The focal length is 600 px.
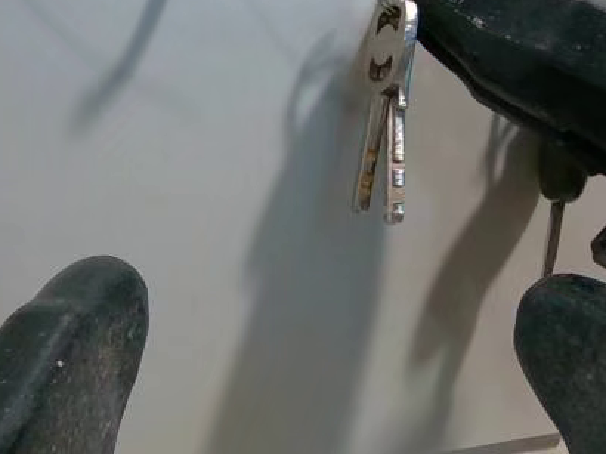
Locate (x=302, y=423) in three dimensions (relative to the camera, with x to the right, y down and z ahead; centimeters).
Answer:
(0.0, 7.1, 21.4)

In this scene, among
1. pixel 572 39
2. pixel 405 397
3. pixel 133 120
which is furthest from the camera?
pixel 405 397

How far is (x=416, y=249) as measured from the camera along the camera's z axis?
0.686 feet

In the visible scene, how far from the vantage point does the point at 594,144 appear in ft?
0.462

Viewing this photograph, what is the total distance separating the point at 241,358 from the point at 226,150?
0.226ft

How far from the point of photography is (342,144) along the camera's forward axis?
0.186 metres

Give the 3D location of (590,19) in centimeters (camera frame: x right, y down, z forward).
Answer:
(6.6, -4.7, 13.8)

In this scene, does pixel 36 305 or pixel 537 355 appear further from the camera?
pixel 537 355

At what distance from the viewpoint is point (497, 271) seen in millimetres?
226

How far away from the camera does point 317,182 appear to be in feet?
0.612

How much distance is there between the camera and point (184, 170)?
0.553 ft

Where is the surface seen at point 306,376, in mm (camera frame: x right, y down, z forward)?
(1, 52, 208)

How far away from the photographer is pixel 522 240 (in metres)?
0.226

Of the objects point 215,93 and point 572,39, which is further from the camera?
point 215,93

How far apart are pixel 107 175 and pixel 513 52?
0.353 feet

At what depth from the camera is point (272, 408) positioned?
0.678 feet

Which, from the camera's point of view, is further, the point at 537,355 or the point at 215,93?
the point at 215,93

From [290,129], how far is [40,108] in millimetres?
68

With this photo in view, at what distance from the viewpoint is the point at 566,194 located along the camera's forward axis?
0.665 ft

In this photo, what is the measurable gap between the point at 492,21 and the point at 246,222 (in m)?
0.086

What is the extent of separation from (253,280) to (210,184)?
0.034m

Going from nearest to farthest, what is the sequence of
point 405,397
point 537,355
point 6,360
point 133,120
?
point 6,360 → point 537,355 → point 133,120 → point 405,397
